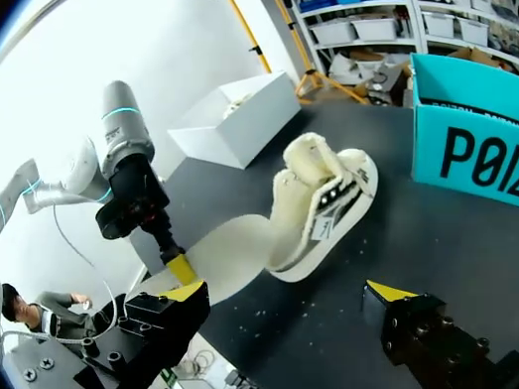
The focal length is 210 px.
With the gripper camera view in mind, would the shoe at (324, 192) be wider than 30 centimetres?

no

Relative to the teal shoebox, which way is the shoe in the photo: right or left?

left

